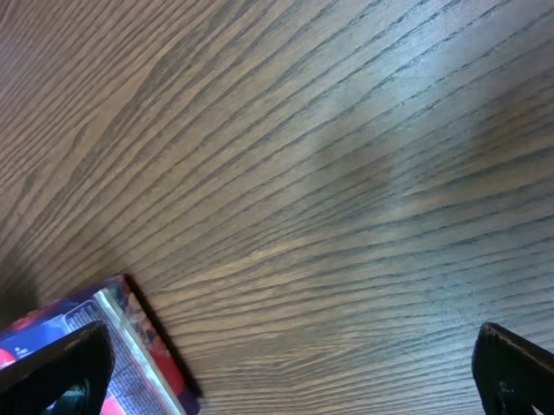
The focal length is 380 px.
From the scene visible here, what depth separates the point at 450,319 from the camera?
7.19 inches

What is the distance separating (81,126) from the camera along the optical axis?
0.809ft

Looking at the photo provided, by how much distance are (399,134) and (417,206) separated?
35 mm

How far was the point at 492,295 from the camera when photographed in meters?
0.170

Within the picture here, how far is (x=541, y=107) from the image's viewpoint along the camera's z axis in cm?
13.9

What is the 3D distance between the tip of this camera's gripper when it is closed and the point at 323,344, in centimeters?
13.7

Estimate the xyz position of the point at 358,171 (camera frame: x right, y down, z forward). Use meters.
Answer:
(0.039, -0.017, 0.178)

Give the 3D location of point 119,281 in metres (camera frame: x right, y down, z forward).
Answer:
(-0.109, 0.052, 0.264)

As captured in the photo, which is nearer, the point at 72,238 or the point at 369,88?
the point at 369,88

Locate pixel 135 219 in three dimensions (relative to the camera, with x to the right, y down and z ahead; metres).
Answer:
(-0.094, 0.008, 0.254)

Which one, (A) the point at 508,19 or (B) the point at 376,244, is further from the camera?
(B) the point at 376,244

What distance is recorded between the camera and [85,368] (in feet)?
0.279

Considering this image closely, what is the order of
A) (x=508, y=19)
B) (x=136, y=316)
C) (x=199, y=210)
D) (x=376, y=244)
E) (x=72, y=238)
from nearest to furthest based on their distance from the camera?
(x=508, y=19), (x=376, y=244), (x=199, y=210), (x=136, y=316), (x=72, y=238)

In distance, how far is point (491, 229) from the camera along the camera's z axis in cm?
16.1

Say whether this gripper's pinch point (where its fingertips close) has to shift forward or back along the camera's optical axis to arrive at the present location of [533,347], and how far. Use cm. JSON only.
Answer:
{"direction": "back", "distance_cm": 1.9}

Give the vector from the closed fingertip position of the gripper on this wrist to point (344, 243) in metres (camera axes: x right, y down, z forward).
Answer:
(0.032, -0.016, 0.099)

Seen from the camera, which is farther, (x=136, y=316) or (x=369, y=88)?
(x=136, y=316)

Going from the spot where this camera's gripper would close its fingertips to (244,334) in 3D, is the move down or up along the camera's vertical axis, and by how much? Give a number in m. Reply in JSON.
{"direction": "down", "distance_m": 0.049}

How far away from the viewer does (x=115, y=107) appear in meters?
0.229

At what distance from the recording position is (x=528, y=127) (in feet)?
0.469

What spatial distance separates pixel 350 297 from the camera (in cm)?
20.3

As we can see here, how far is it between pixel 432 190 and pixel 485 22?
0.229ft

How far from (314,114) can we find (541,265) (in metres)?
0.121

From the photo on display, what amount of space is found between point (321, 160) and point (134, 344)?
0.179 metres

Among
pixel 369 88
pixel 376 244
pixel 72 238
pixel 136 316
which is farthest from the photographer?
pixel 72 238

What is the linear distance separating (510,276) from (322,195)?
0.308 feet

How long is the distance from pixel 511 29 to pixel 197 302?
0.743 feet
